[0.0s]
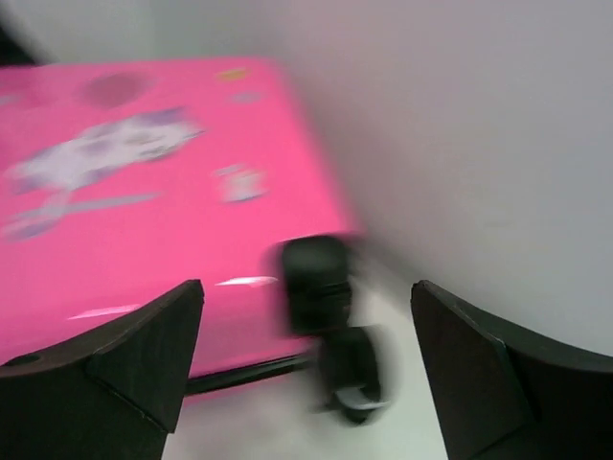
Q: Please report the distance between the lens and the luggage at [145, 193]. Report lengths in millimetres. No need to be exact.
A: 278
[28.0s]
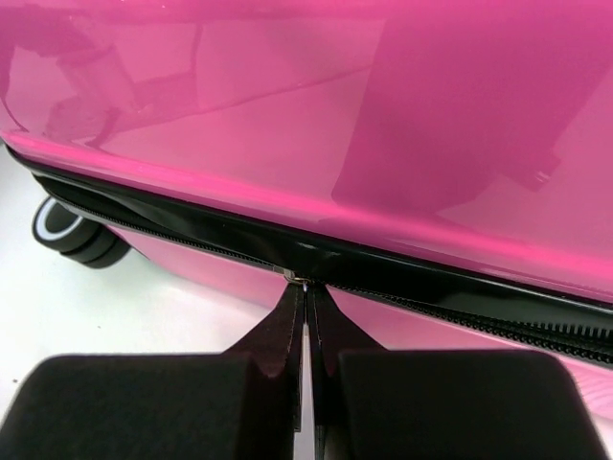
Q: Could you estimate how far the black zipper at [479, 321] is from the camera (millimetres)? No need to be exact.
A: 121
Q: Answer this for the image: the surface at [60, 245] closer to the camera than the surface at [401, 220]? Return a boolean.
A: False
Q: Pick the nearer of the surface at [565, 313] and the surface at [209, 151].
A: surface at [565, 313]
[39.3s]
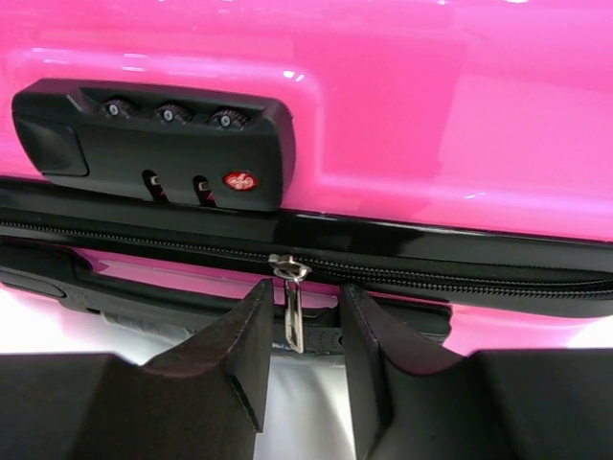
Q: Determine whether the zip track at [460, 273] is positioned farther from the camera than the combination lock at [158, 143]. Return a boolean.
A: True
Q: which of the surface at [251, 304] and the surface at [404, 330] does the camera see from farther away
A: surface at [251, 304]
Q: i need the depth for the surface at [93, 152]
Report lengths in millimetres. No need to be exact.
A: 111
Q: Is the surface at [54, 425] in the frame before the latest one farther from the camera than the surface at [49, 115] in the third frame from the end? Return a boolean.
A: False
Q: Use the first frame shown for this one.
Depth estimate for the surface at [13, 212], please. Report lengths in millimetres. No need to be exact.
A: 265
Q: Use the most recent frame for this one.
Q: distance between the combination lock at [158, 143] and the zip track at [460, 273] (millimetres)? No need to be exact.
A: 109
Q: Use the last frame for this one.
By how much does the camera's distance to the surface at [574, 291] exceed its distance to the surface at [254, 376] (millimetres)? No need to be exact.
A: 37
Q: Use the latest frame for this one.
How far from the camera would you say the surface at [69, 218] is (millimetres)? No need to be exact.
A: 147
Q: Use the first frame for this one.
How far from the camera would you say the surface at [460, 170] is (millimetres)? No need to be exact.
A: 425
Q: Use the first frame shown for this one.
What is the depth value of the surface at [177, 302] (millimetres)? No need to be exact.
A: 122
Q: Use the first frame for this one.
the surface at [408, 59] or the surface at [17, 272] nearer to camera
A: surface at [17, 272]
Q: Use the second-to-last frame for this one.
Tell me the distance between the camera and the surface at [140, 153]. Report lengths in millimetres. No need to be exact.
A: 139
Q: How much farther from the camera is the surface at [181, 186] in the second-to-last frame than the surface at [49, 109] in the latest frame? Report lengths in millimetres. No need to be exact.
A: 33
